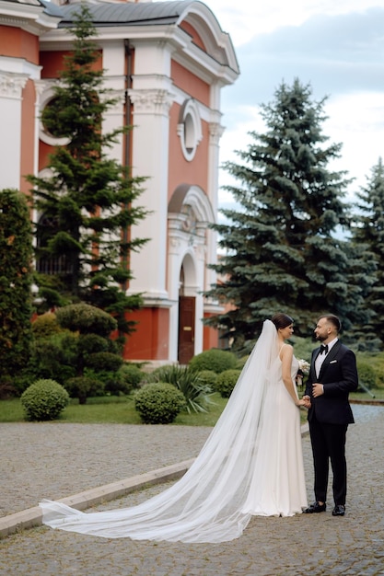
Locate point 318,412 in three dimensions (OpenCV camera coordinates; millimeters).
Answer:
(1212, 1199, 10180)

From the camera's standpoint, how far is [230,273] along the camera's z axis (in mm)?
32438

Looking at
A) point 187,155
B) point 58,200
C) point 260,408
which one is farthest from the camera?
point 187,155

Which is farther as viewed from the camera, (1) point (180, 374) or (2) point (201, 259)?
(2) point (201, 259)

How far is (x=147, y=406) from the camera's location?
18.5 metres

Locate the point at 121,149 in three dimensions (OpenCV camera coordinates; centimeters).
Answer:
(-234, -457, 3494)

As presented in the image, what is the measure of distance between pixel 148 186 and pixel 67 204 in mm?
9821

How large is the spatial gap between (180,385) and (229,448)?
10.2m

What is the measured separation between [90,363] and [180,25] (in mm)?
17795

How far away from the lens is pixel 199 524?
9.23m

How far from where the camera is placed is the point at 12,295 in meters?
22.7

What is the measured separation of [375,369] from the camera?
3133 cm

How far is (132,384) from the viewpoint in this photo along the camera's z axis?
24.2 meters

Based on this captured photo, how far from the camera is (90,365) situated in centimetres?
2250

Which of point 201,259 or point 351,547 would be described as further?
point 201,259

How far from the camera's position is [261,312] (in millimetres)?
30844

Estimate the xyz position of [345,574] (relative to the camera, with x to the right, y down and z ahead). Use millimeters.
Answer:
(1057, 1972, 7285)

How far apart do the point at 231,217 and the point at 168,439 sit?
16620mm

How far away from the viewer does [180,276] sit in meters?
38.2

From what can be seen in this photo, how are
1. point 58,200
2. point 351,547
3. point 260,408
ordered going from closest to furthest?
point 351,547, point 260,408, point 58,200

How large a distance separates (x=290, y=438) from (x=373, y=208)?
104ft

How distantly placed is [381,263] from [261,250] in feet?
31.7

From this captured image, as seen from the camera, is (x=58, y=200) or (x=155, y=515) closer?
(x=155, y=515)
